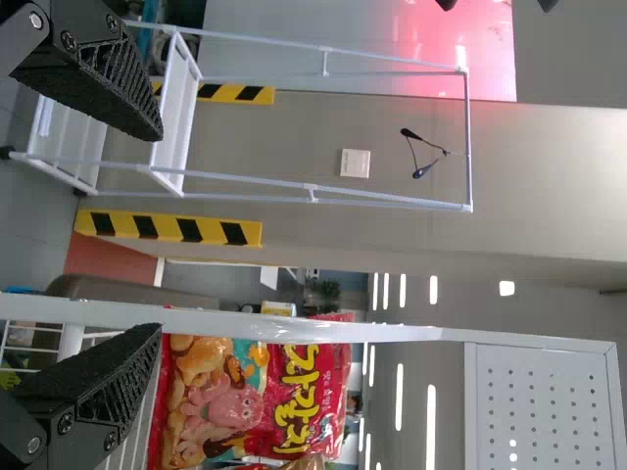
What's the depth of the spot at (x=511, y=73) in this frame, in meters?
It's roughly 1.731 meters from the lens.
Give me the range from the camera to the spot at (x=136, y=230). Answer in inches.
About 62.4 inches from the camera.
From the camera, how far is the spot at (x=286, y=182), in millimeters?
Looks like 1280 millimeters.
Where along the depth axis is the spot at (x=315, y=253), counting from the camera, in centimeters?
Around 171.1 centimeters.
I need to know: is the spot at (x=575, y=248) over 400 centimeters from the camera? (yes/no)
no
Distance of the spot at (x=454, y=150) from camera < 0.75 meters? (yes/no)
no
